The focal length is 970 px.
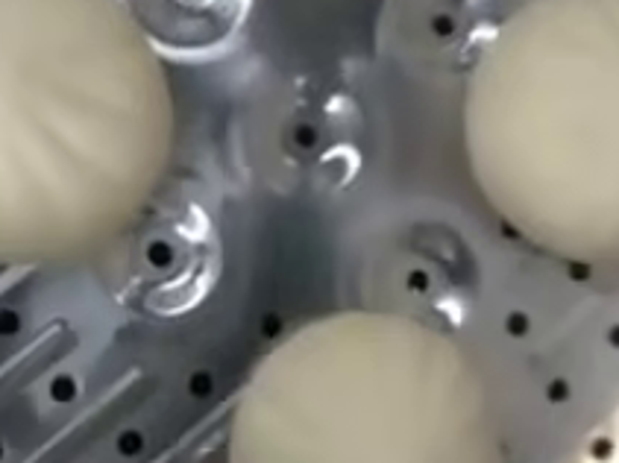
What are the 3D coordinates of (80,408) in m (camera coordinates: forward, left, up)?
(0.264, 0.062, -0.048)

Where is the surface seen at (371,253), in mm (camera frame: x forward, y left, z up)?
(271, -18, -6)

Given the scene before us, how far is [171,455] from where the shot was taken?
0.266 metres

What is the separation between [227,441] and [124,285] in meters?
0.051

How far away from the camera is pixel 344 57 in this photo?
10.71 inches

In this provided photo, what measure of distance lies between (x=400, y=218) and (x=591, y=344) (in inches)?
2.61

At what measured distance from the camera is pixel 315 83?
271 mm

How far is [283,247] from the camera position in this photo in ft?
0.883

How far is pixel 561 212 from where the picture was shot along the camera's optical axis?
24.9 cm

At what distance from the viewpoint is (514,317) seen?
27.6 centimetres

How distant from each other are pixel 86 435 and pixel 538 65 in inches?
6.09

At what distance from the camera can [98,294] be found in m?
0.266

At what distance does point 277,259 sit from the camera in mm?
269

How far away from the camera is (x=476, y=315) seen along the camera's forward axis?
0.272 meters

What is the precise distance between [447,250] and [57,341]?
11.0 cm

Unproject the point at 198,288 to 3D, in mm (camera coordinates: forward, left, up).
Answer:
(267, 30, -16)

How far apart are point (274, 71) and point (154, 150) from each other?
0.047 metres

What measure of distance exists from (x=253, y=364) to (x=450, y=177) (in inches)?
2.99
